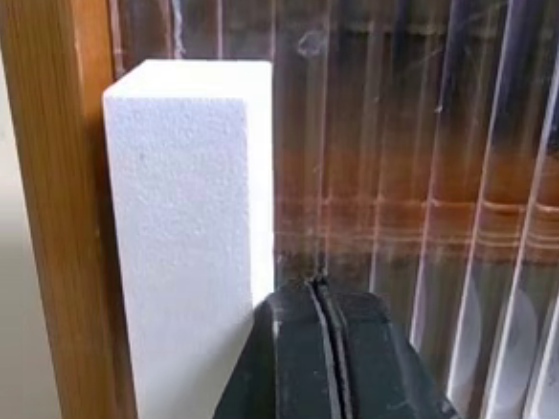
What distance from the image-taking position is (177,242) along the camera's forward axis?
3.93 inches

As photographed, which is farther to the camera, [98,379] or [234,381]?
[98,379]

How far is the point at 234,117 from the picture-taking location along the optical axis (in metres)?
0.09

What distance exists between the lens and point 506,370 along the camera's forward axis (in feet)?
0.43

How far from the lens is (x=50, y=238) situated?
11.3cm

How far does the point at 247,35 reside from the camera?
114mm

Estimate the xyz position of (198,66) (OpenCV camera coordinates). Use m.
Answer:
(-0.011, -0.020, 0.108)

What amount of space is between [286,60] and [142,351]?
0.05m

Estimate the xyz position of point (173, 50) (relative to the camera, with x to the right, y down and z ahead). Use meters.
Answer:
(-0.016, -0.023, 0.114)

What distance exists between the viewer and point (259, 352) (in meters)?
0.09

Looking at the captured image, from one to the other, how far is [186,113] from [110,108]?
1.0cm

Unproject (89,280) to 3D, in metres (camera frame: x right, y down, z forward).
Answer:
(-0.029, 0.011, 0.114)

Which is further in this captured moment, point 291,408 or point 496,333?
point 496,333

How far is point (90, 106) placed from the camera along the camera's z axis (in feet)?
0.35

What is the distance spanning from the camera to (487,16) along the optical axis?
4.27 inches

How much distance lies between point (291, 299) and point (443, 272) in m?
0.04

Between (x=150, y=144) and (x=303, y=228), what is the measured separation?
3.6 centimetres

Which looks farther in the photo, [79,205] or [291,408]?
[79,205]

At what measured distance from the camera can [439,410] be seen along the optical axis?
0.249ft

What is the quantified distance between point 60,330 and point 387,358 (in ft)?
0.20
